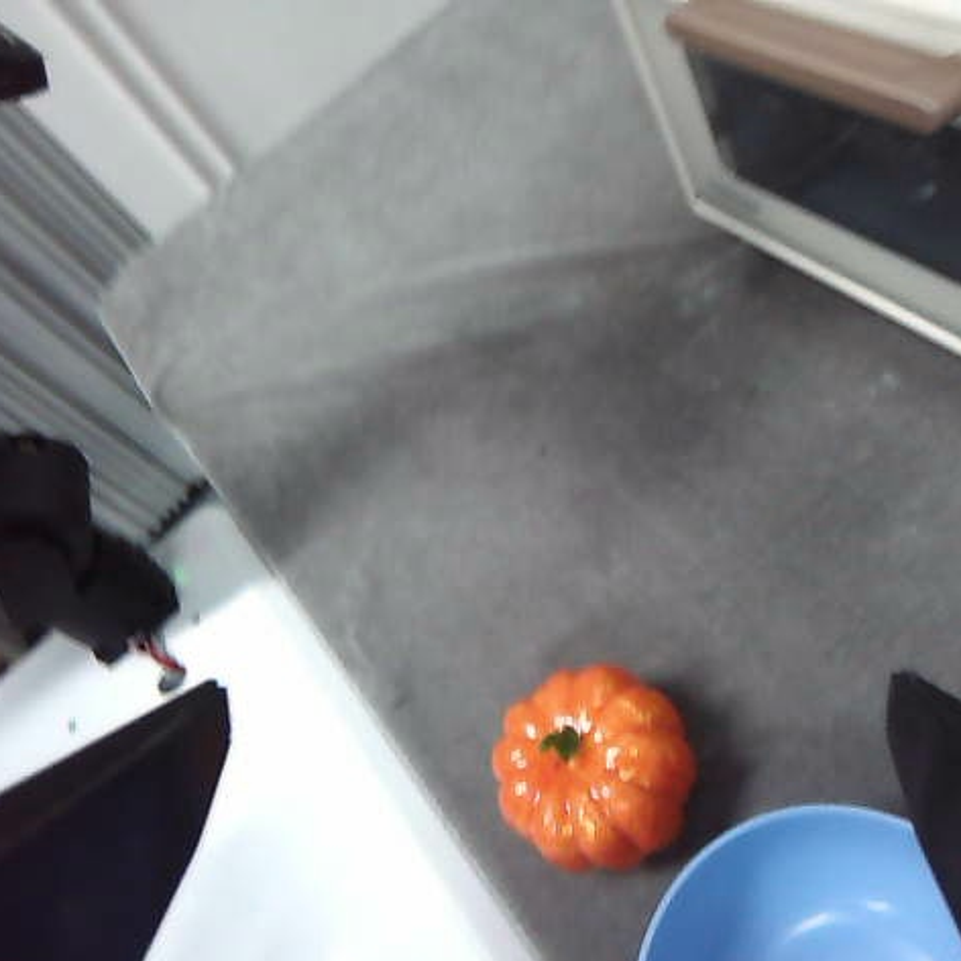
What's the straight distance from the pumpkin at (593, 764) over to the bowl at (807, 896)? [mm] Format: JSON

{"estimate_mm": 90}

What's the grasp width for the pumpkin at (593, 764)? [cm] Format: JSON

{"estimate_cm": 8.4}

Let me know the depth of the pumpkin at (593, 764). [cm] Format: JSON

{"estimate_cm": 35.8}

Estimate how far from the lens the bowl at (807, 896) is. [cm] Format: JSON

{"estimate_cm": 33.8}

